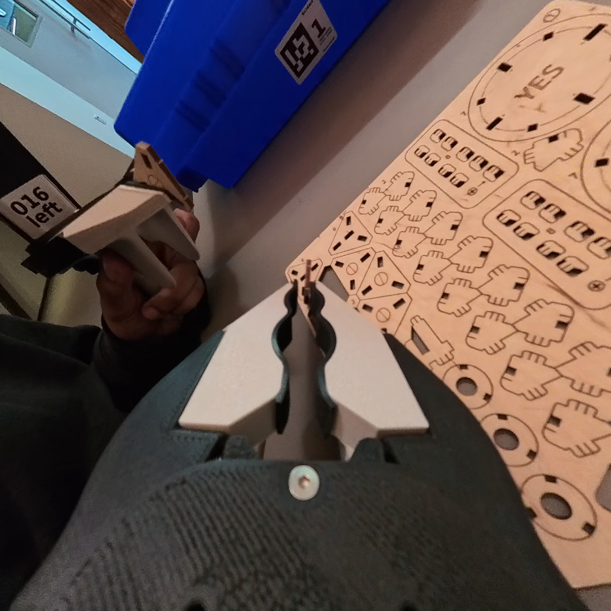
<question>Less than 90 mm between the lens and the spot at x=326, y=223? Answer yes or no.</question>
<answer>no</answer>
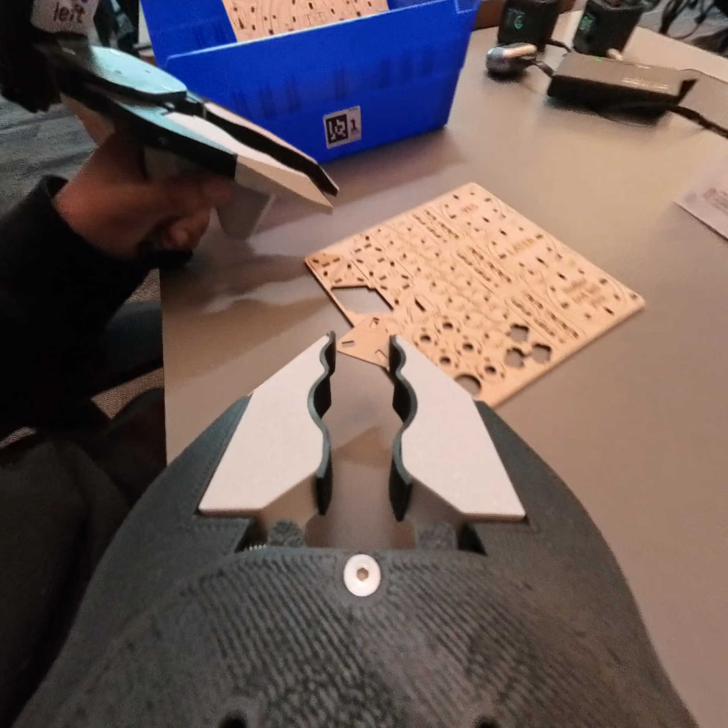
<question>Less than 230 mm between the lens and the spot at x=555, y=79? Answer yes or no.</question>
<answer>no</answer>
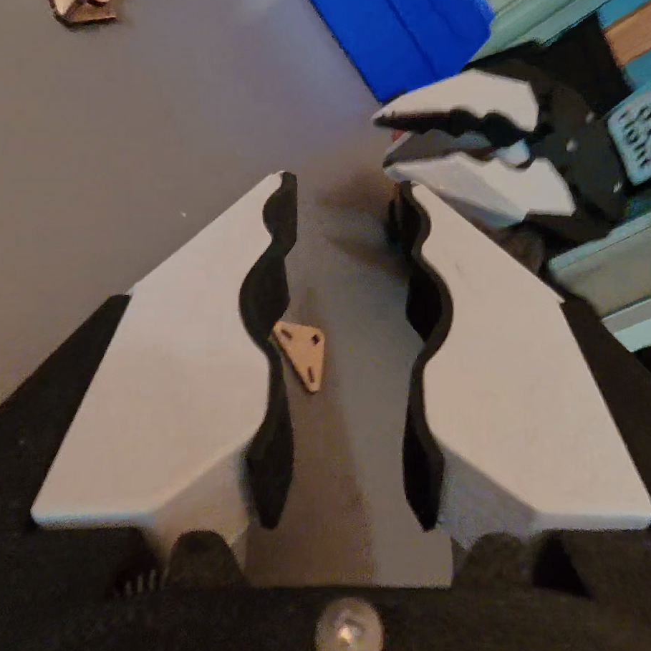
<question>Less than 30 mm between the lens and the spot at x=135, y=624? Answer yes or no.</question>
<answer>no</answer>
